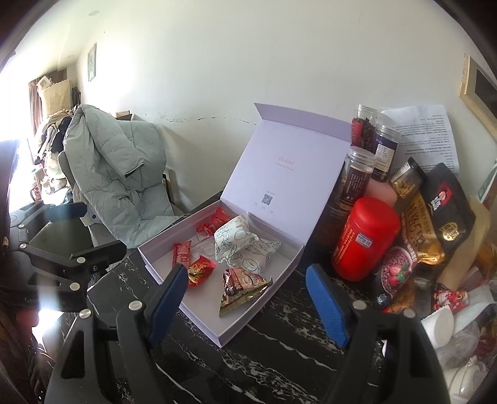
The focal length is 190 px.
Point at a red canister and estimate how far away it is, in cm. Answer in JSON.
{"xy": [371, 227], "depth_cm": 26.5}
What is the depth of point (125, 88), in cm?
82.1
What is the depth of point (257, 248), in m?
0.35
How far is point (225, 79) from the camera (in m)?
0.51
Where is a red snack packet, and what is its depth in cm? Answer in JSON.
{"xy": [202, 267], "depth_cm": 32.9}
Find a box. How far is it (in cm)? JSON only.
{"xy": [283, 177], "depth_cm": 38.0}
